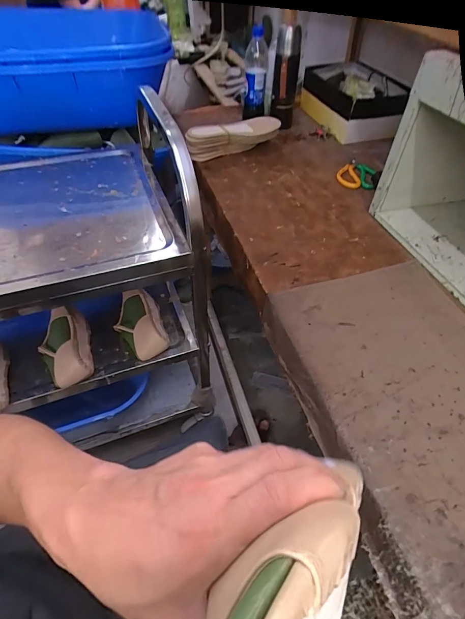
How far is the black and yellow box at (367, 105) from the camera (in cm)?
99.8
